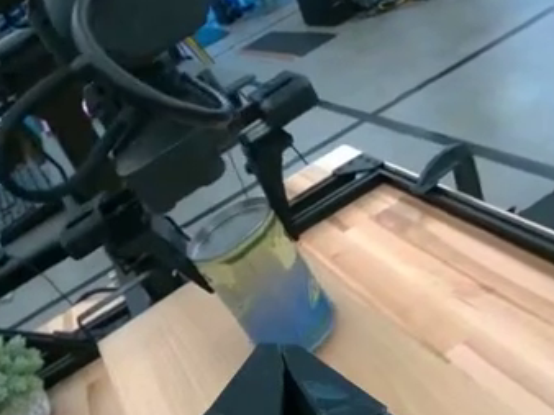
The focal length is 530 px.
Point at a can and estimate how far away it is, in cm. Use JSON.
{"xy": [243, 251], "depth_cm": 34.1}
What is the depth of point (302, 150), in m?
3.083
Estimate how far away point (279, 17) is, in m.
5.532
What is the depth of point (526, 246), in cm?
57.3
